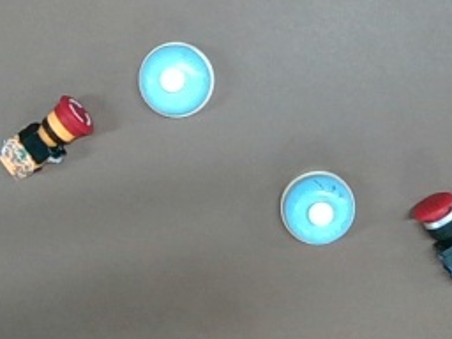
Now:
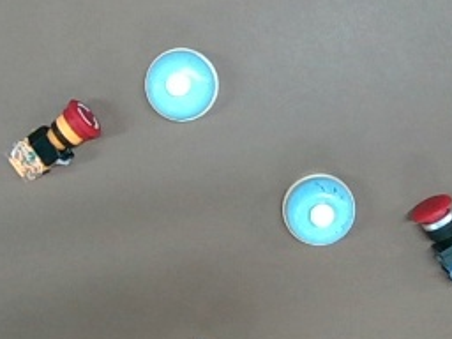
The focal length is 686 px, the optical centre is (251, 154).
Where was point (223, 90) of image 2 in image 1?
[218, 86]
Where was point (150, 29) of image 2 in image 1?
[144, 22]
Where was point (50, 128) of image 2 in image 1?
[41, 124]
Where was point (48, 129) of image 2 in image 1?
[39, 126]
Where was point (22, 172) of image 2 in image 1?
[12, 170]
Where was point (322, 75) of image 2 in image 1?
[320, 69]
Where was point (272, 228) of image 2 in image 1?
[270, 227]
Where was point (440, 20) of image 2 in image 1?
[442, 12]
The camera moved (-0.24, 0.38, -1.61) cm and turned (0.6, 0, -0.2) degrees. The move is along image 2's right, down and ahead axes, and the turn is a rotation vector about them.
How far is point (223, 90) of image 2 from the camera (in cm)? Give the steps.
Same point in image 1: (218, 86)
Lens distortion: small
Without the rotation = (218, 86) rotated by (-0.6, 0, 0.2) degrees = (218, 93)
Shift in x = 218 − 223 = -5 px, too small to triangulate
Estimated depth ≈ 60.5 cm
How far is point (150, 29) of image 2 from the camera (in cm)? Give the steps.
Same point in image 1: (144, 22)
Lens distortion: small
Without the rotation = (144, 22) rotated by (-0.6, 0, 0.2) degrees = (145, 29)
Shift in x = 145 − 150 = -5 px, too small to triangulate
Estimated depth ≈ 60.1 cm
